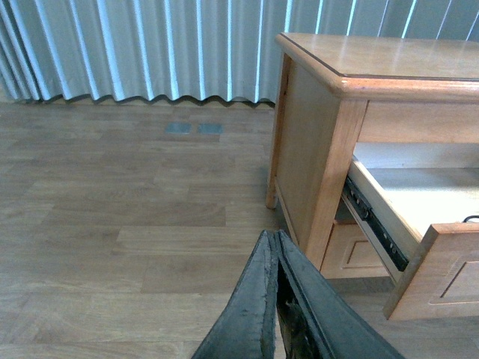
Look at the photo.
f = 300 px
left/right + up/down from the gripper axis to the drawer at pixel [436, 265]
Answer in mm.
right by 188, down by 152
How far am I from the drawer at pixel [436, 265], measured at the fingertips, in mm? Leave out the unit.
277
